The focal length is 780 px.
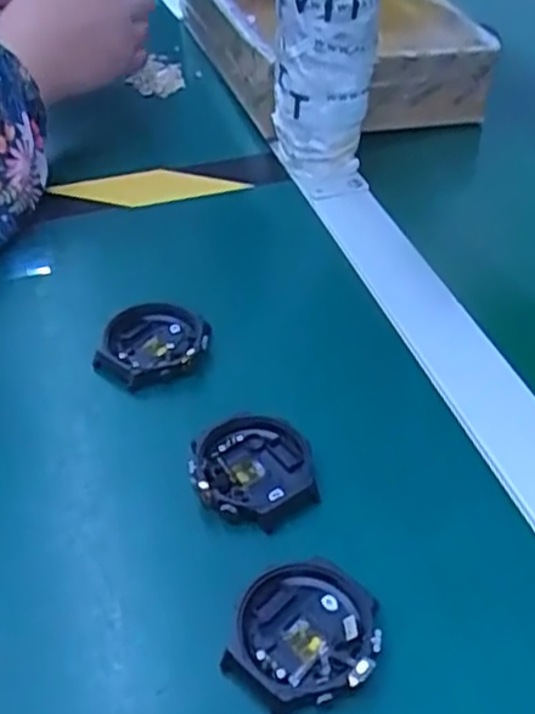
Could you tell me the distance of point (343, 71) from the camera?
0.456m

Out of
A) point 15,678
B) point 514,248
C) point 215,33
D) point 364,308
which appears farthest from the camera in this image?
point 514,248

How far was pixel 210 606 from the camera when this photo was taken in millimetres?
290

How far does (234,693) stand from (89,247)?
29.3 cm

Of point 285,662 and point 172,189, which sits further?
point 172,189

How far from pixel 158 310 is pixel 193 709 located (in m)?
0.197

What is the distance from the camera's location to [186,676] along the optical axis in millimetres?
274

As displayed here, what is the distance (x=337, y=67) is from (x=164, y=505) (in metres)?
0.277

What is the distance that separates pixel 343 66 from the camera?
454mm

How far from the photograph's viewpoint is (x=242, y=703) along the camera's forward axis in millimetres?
269

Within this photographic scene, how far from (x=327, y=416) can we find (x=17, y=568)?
0.901 feet

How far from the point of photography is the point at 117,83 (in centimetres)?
58.1

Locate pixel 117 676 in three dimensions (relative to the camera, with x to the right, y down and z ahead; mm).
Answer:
(-51, 109, 274)

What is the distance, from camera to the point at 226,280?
506 millimetres

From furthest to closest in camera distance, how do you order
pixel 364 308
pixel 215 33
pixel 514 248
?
pixel 514 248
pixel 215 33
pixel 364 308

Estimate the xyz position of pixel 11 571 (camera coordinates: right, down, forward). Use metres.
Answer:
(-0.097, 0.081, 0.303)

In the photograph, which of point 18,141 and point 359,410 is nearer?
point 18,141

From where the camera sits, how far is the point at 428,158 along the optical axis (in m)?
0.595

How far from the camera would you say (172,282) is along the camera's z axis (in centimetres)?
48.7

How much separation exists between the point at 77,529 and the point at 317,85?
0.966 feet

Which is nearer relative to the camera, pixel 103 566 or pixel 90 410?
pixel 103 566

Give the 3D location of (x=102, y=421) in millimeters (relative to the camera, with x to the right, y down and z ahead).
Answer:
(-75, 29, 361)

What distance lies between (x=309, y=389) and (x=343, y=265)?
0.088m
